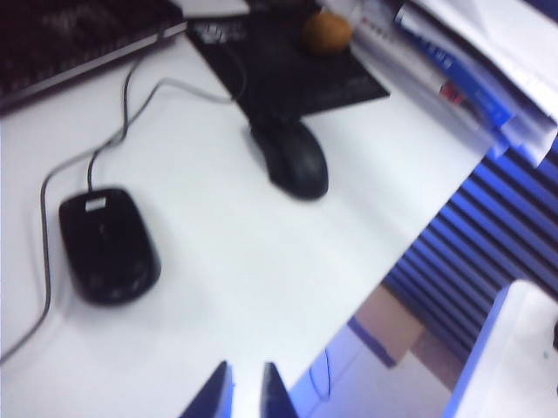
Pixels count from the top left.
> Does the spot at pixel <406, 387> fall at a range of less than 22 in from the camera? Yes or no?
No.
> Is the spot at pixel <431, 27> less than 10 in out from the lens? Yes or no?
No.
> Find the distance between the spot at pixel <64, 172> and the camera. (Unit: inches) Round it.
About 13 in.
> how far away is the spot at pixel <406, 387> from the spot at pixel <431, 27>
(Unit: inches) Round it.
About 38 in.
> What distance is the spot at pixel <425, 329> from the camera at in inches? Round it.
About 49 in.
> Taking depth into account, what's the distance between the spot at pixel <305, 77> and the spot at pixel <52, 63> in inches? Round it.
About 12 in.
